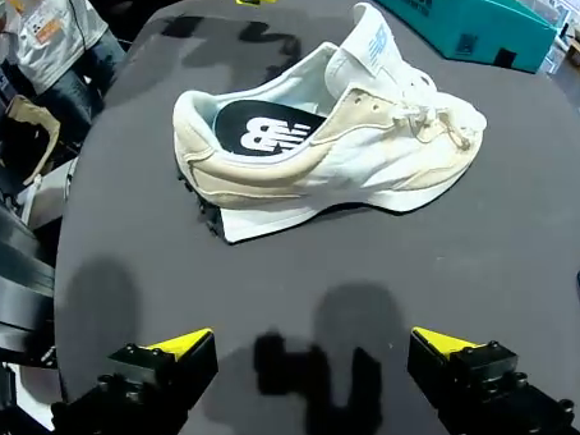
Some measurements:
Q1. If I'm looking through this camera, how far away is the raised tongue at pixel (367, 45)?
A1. ~0.128 meters.

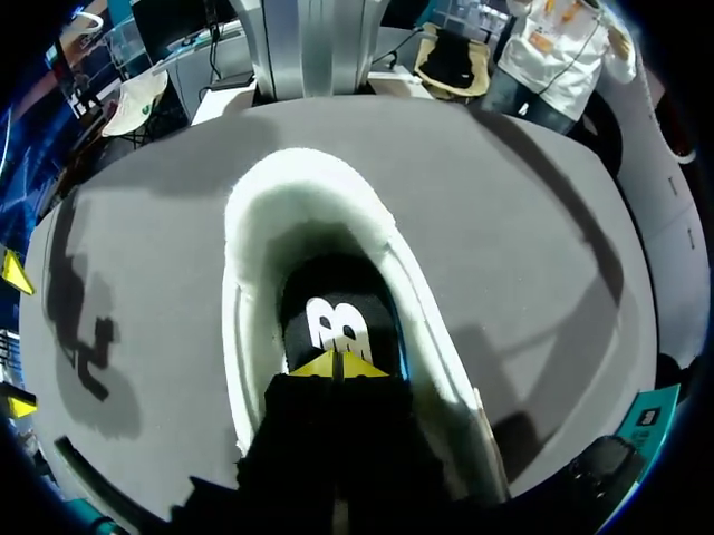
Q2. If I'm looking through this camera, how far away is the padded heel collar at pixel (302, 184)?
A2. ~0.057 meters.

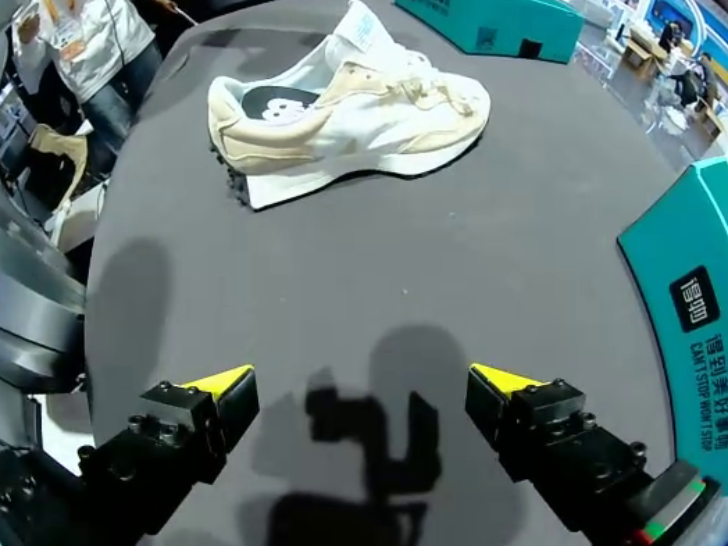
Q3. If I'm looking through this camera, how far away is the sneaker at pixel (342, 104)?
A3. ~0.200 meters.

